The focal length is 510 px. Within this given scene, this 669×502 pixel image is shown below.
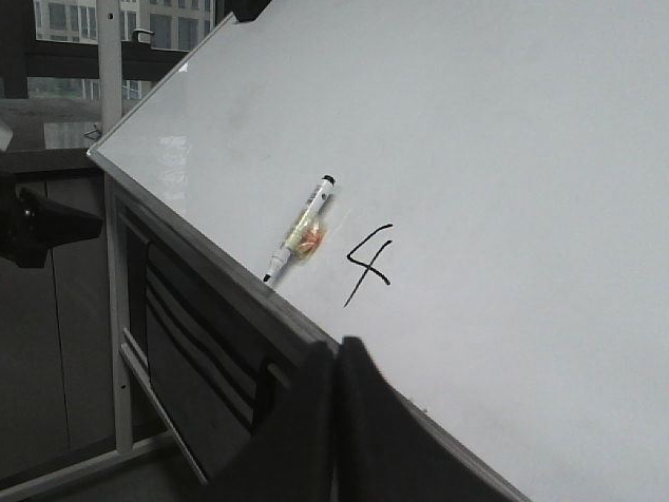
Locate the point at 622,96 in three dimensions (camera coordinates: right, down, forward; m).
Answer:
(0.239, -0.128, 0.428)

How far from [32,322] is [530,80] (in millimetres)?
1046

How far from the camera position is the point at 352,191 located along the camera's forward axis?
1.766 feet

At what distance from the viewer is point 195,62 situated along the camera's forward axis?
36.93 inches

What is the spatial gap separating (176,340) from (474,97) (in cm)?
59.2

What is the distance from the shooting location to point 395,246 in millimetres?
469

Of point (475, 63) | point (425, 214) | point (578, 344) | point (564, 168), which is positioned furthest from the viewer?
point (475, 63)

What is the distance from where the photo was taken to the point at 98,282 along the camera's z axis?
1.14 meters

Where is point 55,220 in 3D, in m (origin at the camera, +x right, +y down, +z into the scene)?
(-0.256, -0.028, 0.480)

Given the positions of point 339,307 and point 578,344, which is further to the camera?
point 339,307

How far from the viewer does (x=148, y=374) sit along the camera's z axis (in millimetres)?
1045

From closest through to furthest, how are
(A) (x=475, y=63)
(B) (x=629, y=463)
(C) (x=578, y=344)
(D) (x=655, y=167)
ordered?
(B) (x=629, y=463) → (C) (x=578, y=344) → (D) (x=655, y=167) → (A) (x=475, y=63)

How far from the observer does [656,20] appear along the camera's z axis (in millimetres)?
452

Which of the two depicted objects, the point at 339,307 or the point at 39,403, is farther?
the point at 39,403

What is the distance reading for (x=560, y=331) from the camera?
1.160ft

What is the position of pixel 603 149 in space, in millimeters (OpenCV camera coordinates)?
(214, -81, 412)

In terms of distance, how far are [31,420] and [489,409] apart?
115.4 cm

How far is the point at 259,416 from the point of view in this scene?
0.64 m

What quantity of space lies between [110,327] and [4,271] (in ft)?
0.86

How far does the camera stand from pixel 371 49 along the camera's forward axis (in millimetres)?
666

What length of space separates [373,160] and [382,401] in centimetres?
47.8

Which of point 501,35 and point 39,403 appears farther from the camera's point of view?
point 39,403

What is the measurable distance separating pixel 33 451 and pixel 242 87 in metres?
0.98
